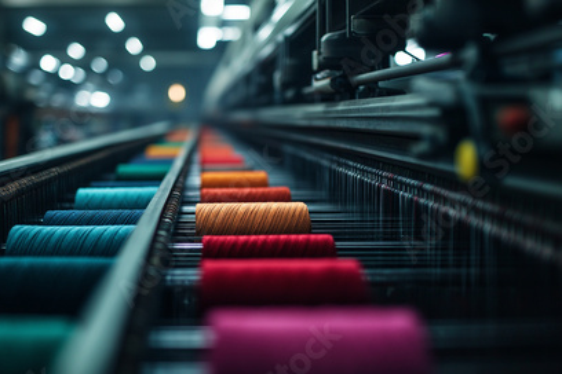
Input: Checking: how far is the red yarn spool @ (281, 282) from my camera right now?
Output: 804mm
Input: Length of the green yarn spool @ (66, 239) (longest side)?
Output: 139mm
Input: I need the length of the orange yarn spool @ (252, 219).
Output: 138mm
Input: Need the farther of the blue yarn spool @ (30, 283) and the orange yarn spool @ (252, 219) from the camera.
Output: the orange yarn spool
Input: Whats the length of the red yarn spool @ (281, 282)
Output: 151mm
